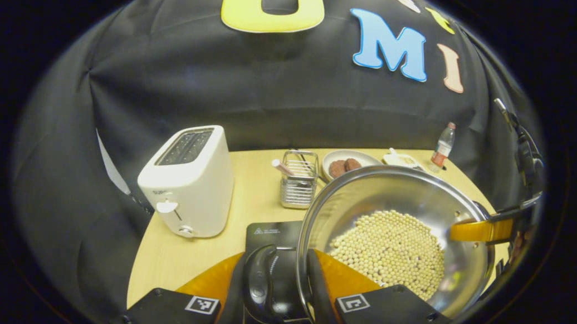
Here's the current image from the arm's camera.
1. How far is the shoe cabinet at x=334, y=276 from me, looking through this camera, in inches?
I'd need a view that shows the shoe cabinet, and this one doesn't.
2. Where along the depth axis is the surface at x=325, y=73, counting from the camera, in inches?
Roughly 20.1 in.
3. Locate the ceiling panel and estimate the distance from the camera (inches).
I don't see any ceiling panel in this image.
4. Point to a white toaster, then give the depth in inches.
x=189, y=181, 9.1 in
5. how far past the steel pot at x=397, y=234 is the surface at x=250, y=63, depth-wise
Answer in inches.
The surface at x=250, y=63 is farther by 9.8 in.
